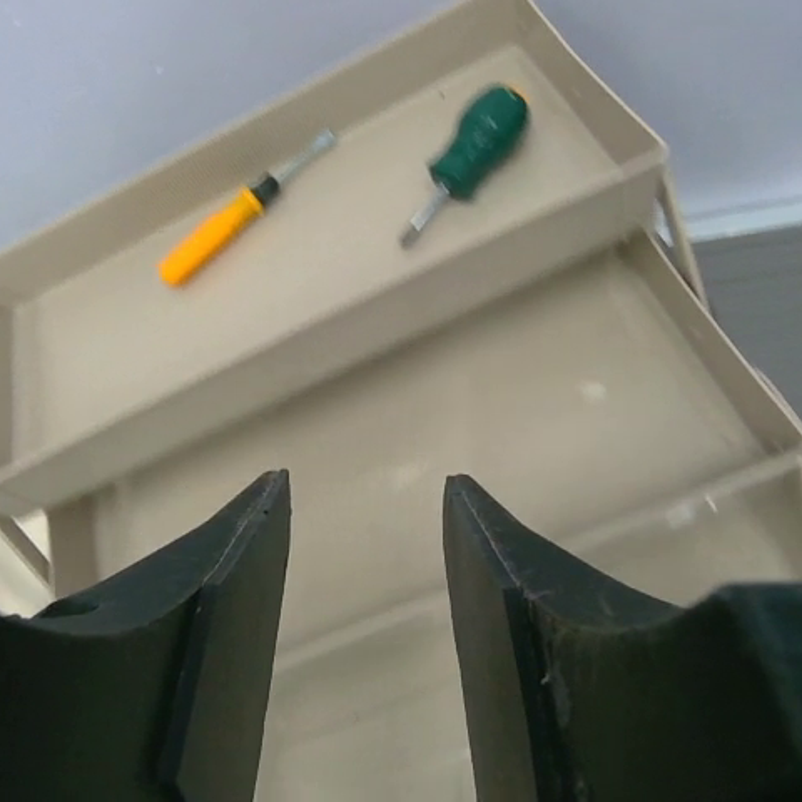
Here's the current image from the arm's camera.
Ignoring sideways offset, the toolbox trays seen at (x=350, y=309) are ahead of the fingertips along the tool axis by 143mm.
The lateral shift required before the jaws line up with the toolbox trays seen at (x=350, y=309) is 9mm to the left.
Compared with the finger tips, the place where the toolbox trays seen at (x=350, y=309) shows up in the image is higher.
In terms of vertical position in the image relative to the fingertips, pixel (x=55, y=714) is further down.
